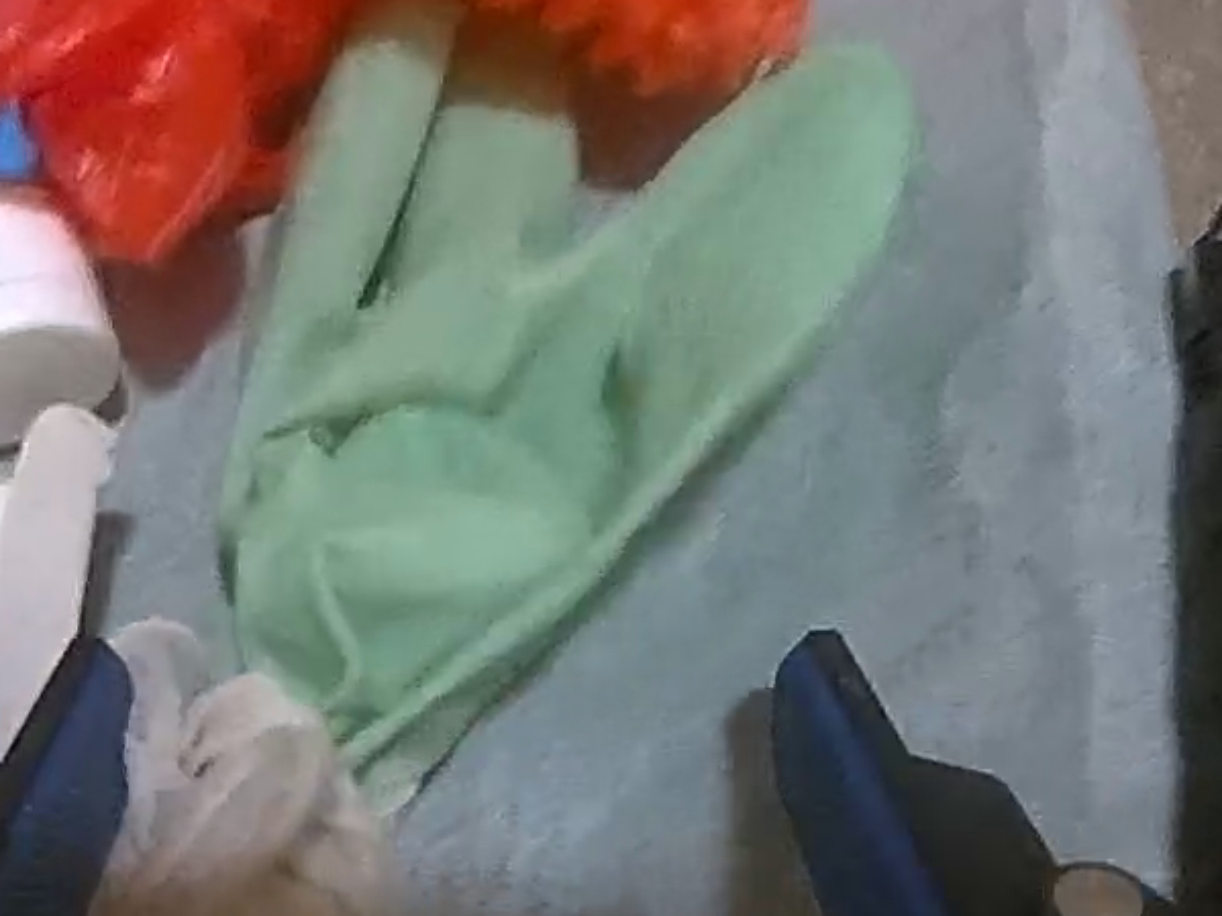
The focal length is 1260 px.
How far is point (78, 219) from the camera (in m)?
0.154
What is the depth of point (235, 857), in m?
0.117
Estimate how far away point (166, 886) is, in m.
0.113
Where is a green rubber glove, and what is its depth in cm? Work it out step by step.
Position in the image: (472, 400)
Opposite edges: (304, 133), (686, 480)
Apparent size = √((686 − 304)² + (480 − 133)²) = 516 px
Real size ≈ 6.5 cm
Distance from the camera = focal length × real size / apparent size = 1260 × 6.5 / 516 = 15.9 cm
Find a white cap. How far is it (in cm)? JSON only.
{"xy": [7, 327], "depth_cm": 14.6}
